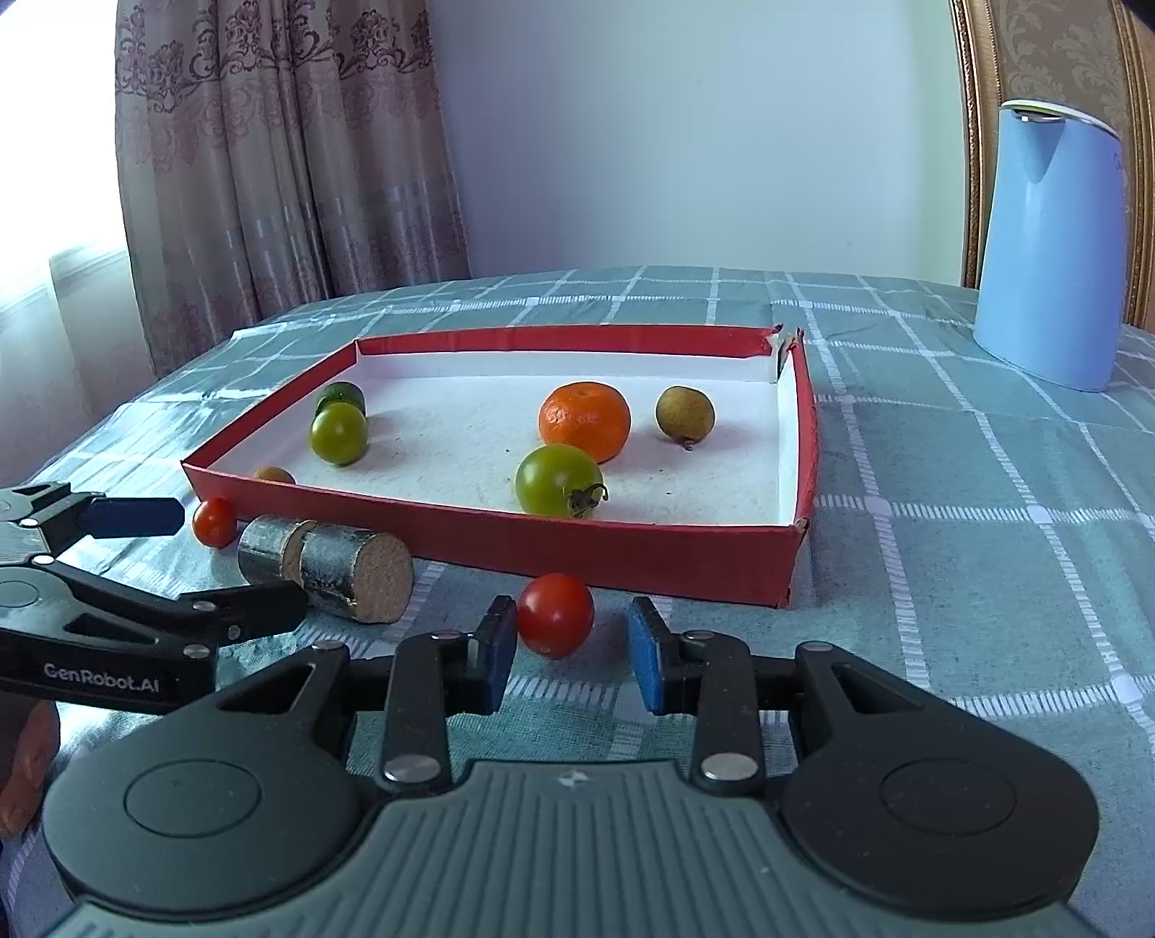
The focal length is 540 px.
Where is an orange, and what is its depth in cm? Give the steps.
Pixel: (587, 415)
Edges: (544, 402), (629, 433)
Span in pixels = sqrt((629 - 544)^2 + (433 - 402)^2) = 90 px
Real span: about 4.4 cm
Distance from the camera = focal length * real span / span in pixels = 540 * 4.4 / 90 = 26.4 cm
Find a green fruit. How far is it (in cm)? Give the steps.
Pixel: (559, 480)
Edges: (515, 481), (603, 481)
Span in pixels = 603 - 515 = 88 px
Real span: about 3.5 cm
Distance from the camera = focal length * real span / span in pixels = 540 * 3.5 / 88 = 21.5 cm
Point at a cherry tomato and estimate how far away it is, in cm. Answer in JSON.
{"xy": [214, 519], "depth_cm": 23.5}
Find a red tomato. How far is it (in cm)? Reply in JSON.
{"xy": [555, 607], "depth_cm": 14.3}
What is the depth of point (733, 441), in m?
0.268
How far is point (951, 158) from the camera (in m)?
0.690
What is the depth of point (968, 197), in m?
0.644
